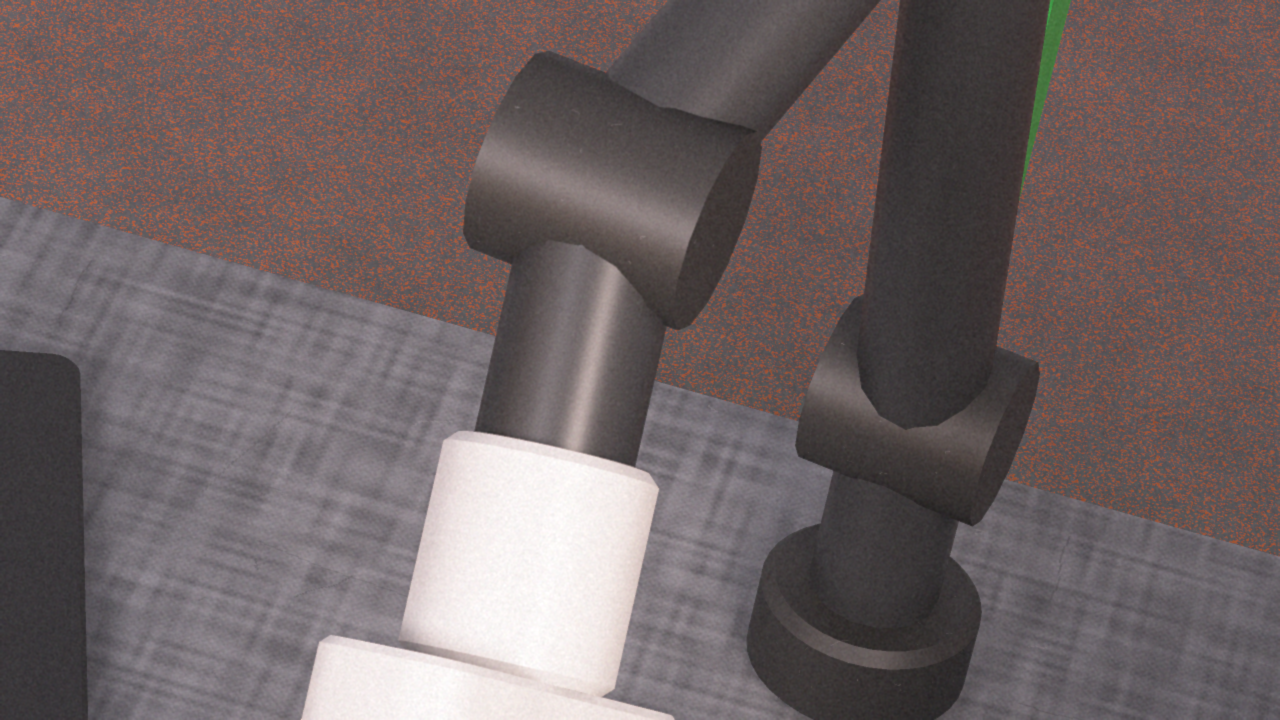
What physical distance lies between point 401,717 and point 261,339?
53.2 centimetres

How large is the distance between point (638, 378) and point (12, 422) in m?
0.45

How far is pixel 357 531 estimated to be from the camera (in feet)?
6.05

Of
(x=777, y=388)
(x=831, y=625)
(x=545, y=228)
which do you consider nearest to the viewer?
(x=545, y=228)

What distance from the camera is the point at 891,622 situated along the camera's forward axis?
1.79 m

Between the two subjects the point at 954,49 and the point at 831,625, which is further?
the point at 831,625

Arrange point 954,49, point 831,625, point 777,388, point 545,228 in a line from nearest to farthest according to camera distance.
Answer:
point 545,228 < point 954,49 < point 831,625 < point 777,388

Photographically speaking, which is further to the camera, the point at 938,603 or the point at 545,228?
the point at 938,603

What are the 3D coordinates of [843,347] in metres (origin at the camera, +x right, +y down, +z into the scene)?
(0.063, -0.004, 1.748)

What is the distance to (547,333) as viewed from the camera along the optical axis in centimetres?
143.7

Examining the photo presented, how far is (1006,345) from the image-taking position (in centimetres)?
353.4

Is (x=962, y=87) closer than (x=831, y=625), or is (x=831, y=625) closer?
(x=962, y=87)

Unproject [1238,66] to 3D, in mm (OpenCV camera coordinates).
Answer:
(406, -199, 3825)

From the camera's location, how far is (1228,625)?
6.173ft

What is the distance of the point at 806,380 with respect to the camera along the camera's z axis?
347.2 cm

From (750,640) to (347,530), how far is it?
0.14m

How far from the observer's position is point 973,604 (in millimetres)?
1814

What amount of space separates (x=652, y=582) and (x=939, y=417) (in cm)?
15.4

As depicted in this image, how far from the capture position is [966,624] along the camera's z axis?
1805 millimetres

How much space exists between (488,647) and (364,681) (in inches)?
1.38

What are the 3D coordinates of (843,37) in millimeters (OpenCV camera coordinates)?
(53, -84, 1476)

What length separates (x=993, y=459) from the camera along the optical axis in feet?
5.74

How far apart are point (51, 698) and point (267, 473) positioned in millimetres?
150
